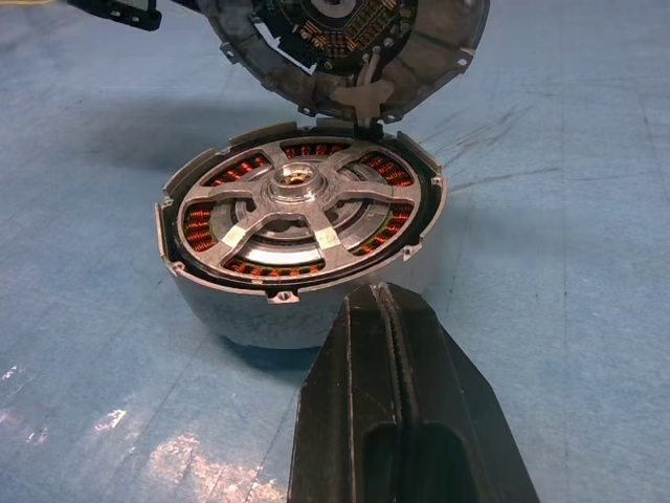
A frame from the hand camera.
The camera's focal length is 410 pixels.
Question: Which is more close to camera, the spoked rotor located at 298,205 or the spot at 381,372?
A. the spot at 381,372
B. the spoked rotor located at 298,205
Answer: A

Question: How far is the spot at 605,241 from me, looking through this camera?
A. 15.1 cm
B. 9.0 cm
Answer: A

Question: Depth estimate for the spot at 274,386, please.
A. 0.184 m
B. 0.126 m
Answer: B

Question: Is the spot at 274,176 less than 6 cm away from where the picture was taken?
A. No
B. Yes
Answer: A

